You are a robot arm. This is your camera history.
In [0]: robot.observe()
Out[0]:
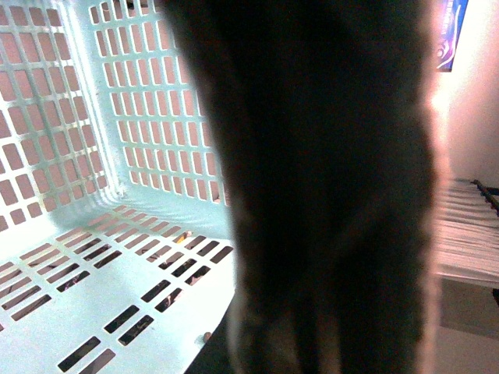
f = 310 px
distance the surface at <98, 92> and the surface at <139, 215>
12.5 centimeters
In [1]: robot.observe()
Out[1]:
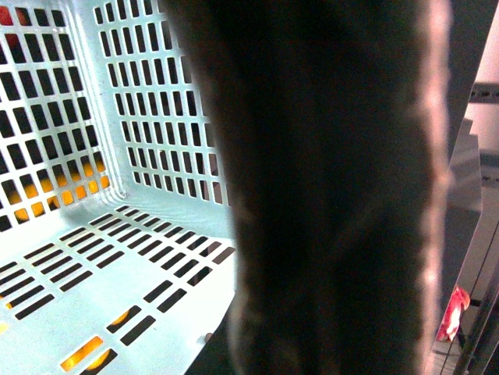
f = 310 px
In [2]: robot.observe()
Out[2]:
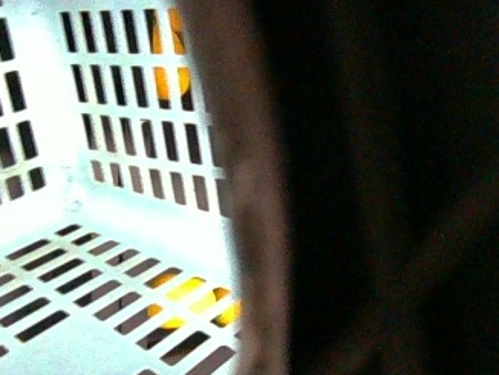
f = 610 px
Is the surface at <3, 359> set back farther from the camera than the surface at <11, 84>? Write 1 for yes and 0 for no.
0
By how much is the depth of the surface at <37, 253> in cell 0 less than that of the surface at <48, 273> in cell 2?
5.4 centimeters
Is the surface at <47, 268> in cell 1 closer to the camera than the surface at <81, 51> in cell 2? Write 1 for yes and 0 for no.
1
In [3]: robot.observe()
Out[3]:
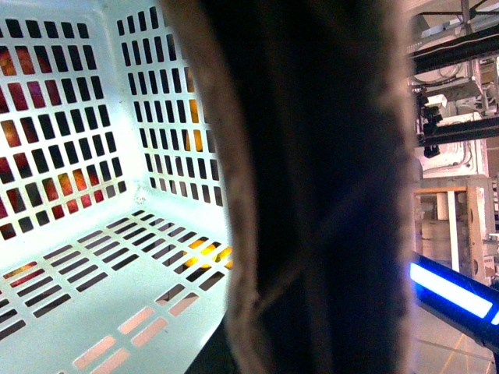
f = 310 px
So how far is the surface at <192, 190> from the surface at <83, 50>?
15.9 centimeters
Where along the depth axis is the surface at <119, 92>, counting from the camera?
30.7 centimeters
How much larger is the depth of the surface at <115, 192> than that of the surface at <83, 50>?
5.1 centimeters
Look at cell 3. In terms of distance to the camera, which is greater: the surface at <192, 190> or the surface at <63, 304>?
the surface at <192, 190>
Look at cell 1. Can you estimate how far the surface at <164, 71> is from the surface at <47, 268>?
19.2 centimeters
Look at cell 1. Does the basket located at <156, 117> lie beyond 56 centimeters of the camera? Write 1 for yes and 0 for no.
0
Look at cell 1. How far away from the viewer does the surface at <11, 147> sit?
25.9 centimeters
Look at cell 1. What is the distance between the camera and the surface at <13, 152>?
26.1 centimeters
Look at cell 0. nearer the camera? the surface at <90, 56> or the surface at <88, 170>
the surface at <90, 56>
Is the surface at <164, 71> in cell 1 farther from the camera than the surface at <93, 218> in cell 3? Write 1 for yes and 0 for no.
0
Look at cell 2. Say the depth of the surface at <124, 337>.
26.5 centimeters
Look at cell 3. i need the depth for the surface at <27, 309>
23.1 centimeters
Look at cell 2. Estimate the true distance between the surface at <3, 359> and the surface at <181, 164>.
11.6 centimeters
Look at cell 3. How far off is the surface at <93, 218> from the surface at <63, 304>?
10.0 centimeters
